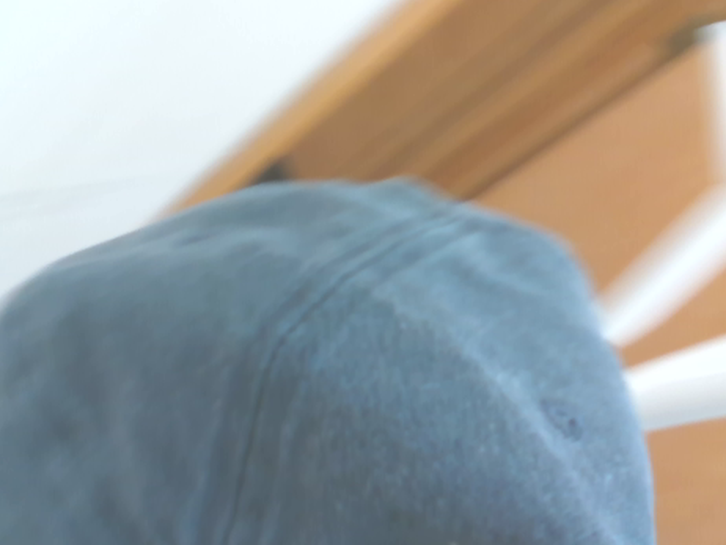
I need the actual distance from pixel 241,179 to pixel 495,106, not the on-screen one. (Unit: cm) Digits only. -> 135
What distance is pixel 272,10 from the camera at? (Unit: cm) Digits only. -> 73
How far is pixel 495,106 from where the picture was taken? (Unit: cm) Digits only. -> 228
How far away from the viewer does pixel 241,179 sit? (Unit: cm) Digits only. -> 104
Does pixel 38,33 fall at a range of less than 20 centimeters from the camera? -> No.
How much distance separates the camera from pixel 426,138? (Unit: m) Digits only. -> 2.43
